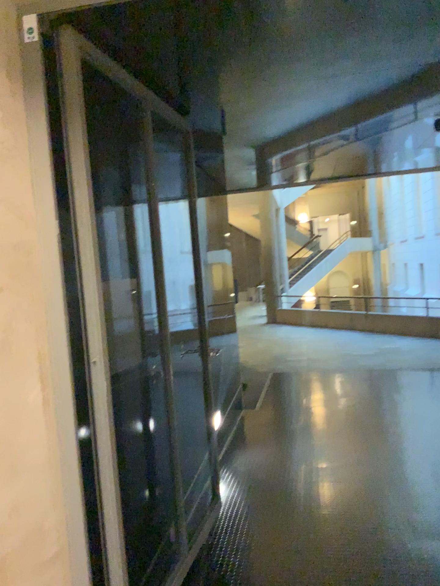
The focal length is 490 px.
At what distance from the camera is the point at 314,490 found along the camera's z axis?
3508 millimetres

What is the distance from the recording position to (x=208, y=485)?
11.2ft

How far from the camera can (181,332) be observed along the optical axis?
10.3 feet

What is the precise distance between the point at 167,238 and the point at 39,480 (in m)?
1.69

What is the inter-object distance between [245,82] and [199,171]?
0.71 metres

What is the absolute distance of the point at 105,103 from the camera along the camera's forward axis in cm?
218

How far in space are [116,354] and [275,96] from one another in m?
1.62

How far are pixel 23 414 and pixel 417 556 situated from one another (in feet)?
7.25

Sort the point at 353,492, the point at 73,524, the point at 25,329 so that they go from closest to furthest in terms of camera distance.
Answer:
the point at 25,329 → the point at 73,524 → the point at 353,492

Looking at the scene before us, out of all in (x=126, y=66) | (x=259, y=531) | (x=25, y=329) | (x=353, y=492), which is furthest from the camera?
(x=353, y=492)

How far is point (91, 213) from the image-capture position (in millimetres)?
1837

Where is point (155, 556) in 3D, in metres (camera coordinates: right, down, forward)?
(-0.33, 1.42, 2.55)

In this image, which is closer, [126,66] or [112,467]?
[112,467]

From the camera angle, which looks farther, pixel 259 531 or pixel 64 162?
pixel 259 531

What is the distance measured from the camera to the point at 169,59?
225cm

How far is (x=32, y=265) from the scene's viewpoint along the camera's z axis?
1664 mm

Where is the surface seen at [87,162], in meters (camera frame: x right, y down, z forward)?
(-0.50, -0.47, 1.83)

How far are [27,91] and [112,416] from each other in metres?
1.23

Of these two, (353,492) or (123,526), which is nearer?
(123,526)

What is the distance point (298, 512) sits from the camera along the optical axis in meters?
3.23

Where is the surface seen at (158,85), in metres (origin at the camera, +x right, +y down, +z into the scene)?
(-0.30, -1.00, 2.41)

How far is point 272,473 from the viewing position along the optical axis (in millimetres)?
3865

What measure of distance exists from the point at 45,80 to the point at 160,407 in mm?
1737
